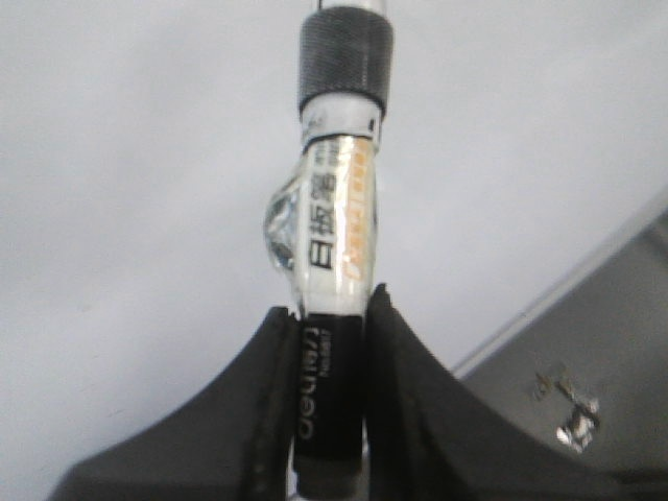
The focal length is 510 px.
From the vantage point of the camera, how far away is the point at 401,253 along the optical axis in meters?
0.34

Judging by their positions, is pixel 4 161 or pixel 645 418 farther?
pixel 645 418

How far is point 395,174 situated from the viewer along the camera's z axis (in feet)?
1.01

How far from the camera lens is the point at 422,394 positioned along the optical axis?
80 mm

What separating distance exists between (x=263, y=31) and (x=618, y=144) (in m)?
0.29

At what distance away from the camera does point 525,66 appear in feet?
1.05

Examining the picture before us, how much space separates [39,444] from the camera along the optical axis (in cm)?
26.5

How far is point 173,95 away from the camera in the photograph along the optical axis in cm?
23.1

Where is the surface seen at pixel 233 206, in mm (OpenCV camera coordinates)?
(-53, -11, 266)

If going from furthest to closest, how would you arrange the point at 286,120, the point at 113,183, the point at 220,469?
the point at 286,120
the point at 113,183
the point at 220,469

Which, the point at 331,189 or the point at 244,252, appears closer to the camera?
the point at 331,189

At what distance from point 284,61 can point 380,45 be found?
14.1cm

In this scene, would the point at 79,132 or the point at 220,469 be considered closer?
the point at 220,469

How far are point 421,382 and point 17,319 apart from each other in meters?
0.22

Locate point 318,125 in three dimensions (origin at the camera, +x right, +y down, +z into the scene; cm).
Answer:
(-0.4, -2.4, 12.0)

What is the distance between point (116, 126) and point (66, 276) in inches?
2.89

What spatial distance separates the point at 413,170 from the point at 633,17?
0.625 ft

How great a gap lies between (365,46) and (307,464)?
91mm

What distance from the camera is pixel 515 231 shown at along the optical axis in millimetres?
379

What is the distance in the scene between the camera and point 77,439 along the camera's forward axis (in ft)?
0.90

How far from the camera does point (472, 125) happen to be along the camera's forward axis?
1.051ft

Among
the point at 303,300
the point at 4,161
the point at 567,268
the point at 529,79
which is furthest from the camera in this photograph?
the point at 567,268

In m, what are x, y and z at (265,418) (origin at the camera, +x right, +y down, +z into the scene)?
(-0.010, 0.027, 0.073)
